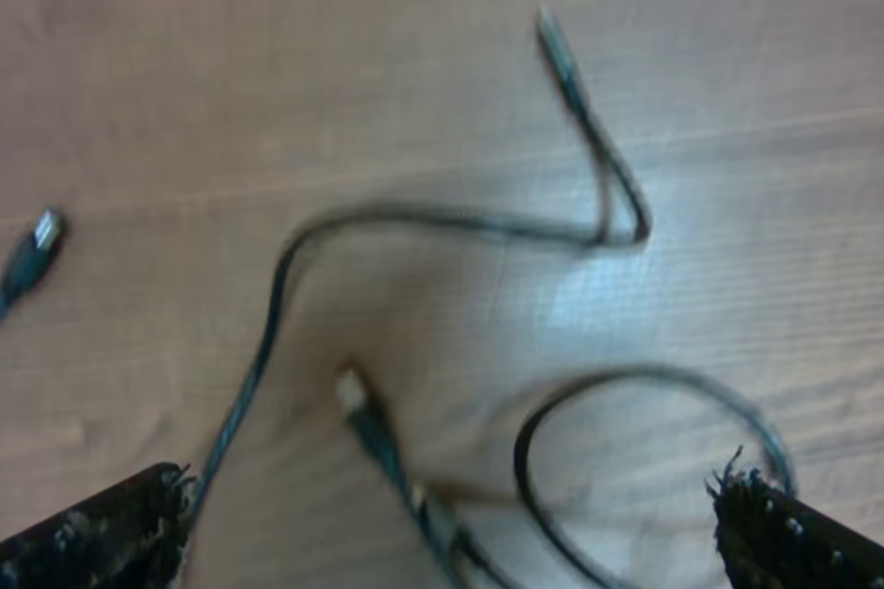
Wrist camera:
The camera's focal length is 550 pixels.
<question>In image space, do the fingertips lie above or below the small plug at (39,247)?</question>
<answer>below</answer>
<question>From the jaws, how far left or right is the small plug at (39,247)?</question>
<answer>left 19 cm</answer>
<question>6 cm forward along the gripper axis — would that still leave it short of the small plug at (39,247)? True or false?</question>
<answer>true</answer>
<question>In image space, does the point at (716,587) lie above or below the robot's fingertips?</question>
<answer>below</answer>
